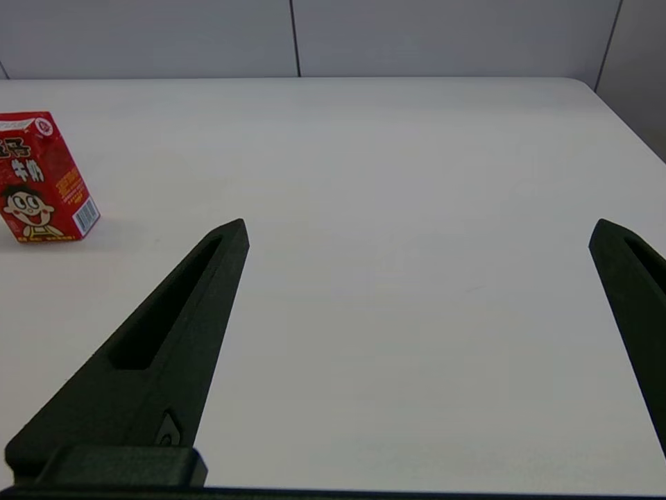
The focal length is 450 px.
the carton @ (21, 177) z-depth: 0.365 m.
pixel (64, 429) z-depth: 0.075 m.
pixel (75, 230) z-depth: 0.396 m.
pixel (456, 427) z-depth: 0.242 m.
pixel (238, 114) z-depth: 0.574 m.
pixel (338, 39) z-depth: 0.606 m.
